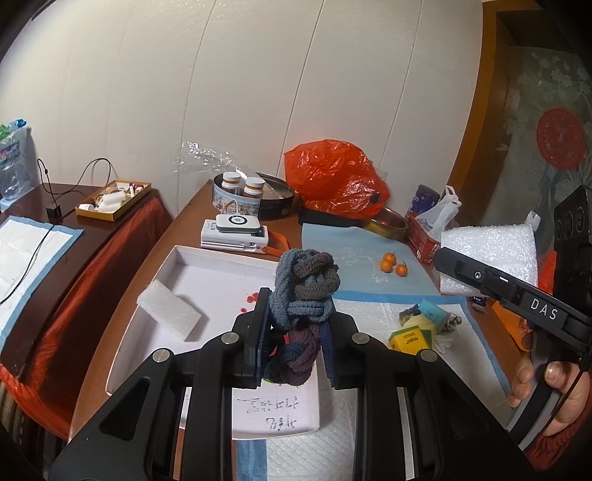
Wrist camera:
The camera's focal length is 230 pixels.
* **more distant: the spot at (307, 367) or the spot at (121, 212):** spot at (121, 212)
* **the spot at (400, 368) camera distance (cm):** 6.3
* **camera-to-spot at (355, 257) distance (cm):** 59.1
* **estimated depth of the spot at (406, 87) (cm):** 66.1
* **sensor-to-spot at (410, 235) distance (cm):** 73.9
